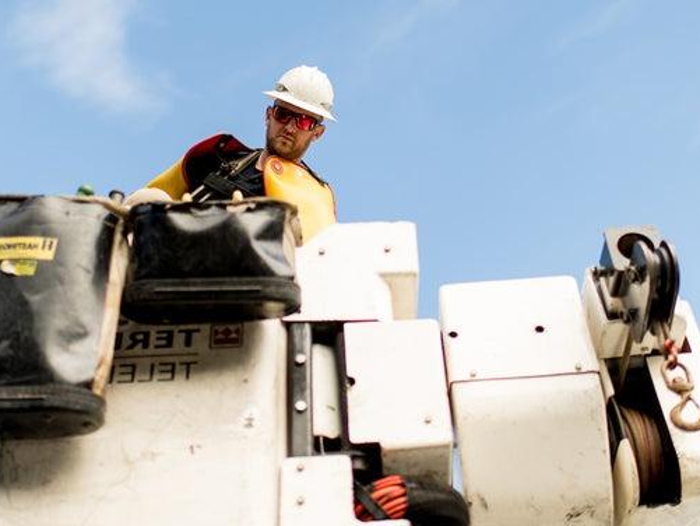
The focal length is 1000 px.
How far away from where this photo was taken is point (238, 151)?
362cm

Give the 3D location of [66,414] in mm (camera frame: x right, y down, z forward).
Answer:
(-558, 299, 1985)

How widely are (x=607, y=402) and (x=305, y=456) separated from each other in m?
0.89

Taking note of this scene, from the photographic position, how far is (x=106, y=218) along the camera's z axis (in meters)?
2.20

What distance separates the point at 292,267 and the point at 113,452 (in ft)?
1.82

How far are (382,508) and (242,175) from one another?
1581 mm

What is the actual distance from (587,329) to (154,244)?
1185 millimetres

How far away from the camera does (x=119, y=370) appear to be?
7.52 feet

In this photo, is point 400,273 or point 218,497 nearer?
point 218,497

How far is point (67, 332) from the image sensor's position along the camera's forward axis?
6.63ft

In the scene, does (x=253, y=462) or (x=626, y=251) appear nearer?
(x=253, y=462)

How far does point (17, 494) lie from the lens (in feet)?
7.02

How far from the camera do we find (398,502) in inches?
88.5

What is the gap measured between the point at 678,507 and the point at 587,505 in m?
0.27

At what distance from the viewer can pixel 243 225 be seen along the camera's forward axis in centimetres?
215

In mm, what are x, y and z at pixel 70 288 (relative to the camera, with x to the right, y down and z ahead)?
(-571, 53, 2058)

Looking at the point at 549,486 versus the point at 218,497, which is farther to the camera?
the point at 549,486

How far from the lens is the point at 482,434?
8.12 ft

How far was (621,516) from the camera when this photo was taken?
102 inches

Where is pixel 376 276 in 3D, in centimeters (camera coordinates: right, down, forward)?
(7, 3, 257)

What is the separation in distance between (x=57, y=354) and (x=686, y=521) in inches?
65.9
